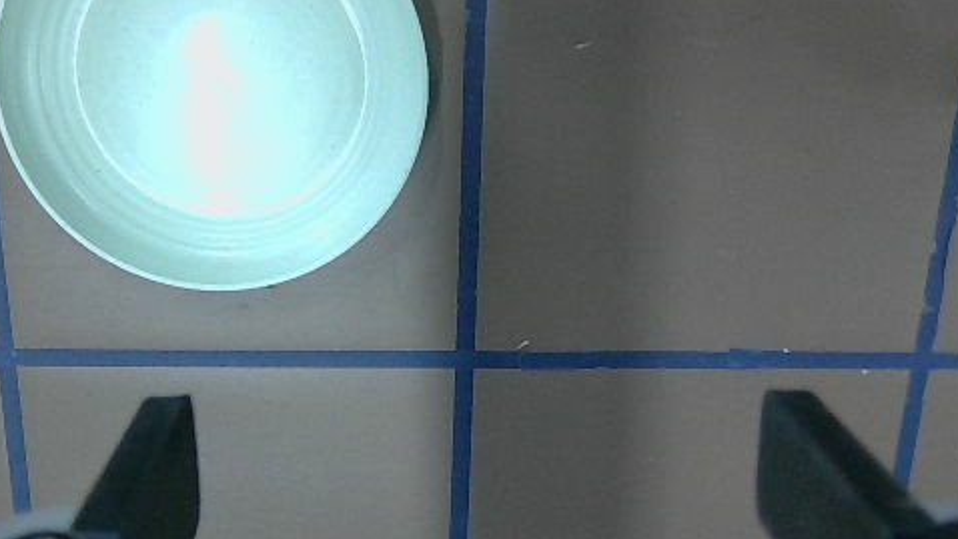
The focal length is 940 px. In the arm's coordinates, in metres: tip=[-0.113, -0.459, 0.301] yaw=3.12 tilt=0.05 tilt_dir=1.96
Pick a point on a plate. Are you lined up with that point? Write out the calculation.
Plate: at (213, 69)
Going straight down, the gripper lands at: (434, 109)
Error right in the picture ~ -0.104 m
Error up in the picture ~ 0.022 m
Picture right, in the arm's axes = (cos(yaw), sin(yaw)) = (cos(3.12), sin(3.12)) = (-1.000, 0.022)
Picture up, in the arm's axes = (-sin(yaw), cos(yaw)) = (-0.022, -1.000)
Move = error right * picture right + error up * picture up = -0.104 * (-1.000, 0.022) + 0.022 * (-0.022, -1.000) = (0.104, -0.024) m
Target = tip + move = (-0.113, -0.459) + (0.104, -0.024) = (-0.009, -0.483) m
Distance to move = sqrt(0.104**2 + (-0.024)**2) = 0.107 m
Lined up (within 0.02 m)? 0.107 >= 0.02, so no
